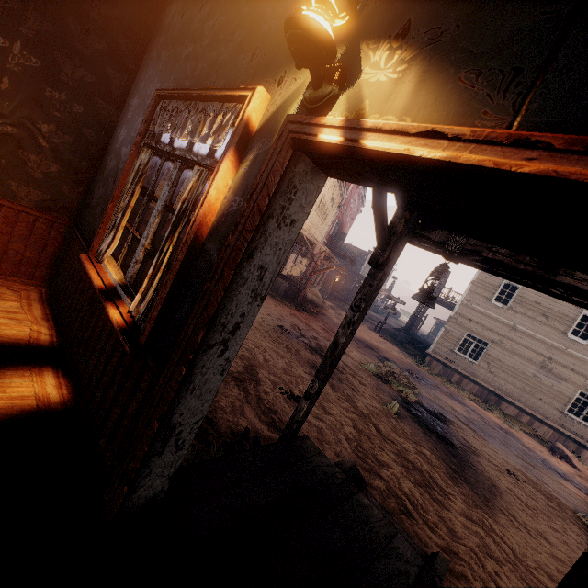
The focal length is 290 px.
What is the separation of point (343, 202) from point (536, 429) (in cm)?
2157

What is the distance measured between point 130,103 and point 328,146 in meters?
3.17

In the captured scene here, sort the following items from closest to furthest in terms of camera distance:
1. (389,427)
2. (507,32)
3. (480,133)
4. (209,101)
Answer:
(480,133) < (507,32) < (209,101) < (389,427)

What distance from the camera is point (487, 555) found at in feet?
15.1

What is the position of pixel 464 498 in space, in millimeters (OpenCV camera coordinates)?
(3417, 4099, 5895)

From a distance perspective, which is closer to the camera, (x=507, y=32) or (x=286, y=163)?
(x=507, y=32)

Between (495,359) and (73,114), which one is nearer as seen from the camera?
(73,114)

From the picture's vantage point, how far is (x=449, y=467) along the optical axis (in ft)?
22.7

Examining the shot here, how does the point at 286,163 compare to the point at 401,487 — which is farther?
the point at 401,487

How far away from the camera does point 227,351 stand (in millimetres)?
1605

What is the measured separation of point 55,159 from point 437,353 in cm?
2122

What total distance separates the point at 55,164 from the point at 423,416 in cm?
1063

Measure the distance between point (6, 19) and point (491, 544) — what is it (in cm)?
904

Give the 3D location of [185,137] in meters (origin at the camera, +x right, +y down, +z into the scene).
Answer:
(-0.74, -1.07, 2.01)

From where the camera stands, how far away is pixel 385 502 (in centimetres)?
458

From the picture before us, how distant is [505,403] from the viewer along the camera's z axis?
17.6 metres

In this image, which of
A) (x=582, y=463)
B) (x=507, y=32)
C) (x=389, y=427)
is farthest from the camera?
(x=582, y=463)

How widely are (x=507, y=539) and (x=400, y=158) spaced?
7315mm

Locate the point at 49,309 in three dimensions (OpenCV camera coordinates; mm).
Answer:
(-2645, 164, 3176)

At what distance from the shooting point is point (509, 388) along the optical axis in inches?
691

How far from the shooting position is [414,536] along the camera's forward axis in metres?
4.20

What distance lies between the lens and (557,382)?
1655 centimetres

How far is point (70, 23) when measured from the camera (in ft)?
9.18
